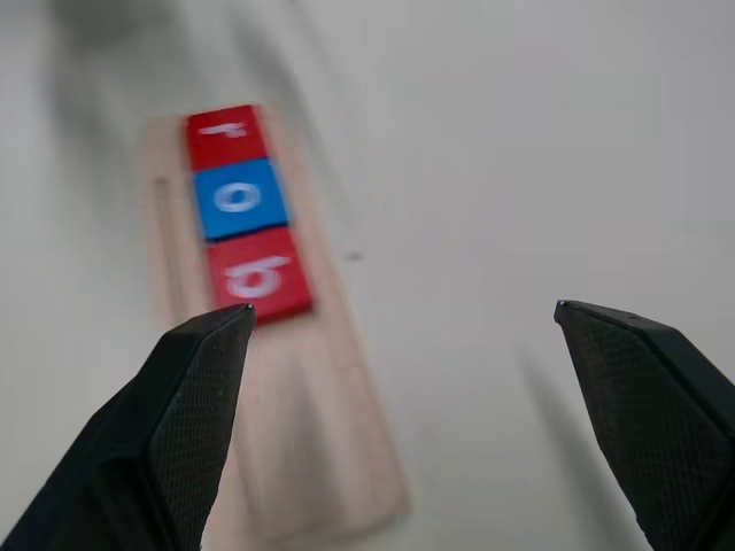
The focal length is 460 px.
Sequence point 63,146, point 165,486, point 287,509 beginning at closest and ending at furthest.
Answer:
point 165,486 → point 287,509 → point 63,146

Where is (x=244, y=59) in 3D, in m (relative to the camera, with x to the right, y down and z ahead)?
(-0.057, -0.103, 0.218)

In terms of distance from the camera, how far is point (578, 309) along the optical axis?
0.098 m

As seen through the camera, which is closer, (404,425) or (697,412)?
(697,412)

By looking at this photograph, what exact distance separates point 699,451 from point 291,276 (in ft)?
0.391

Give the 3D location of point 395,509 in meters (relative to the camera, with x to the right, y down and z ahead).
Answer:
(0.010, 0.069, 0.132)

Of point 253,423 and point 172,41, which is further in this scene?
point 172,41

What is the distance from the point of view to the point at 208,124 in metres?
0.179

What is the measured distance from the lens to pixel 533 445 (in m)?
0.144

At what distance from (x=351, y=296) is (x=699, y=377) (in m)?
0.111

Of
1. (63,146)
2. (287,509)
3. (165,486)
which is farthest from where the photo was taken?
(63,146)

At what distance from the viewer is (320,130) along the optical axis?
199 millimetres

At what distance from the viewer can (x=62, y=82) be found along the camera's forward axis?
0.208 m

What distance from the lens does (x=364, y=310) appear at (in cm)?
16.1

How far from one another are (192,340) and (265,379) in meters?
0.073

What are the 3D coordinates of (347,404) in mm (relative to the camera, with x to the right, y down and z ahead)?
(-5, 41, 143)

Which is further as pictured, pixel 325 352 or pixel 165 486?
pixel 325 352

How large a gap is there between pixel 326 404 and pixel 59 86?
0.191 metres

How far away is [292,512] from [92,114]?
18.4 centimetres

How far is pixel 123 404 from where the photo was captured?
6.3 centimetres

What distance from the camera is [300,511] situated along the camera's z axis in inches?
5.05

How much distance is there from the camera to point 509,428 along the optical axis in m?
0.146

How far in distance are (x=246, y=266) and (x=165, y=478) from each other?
0.099m
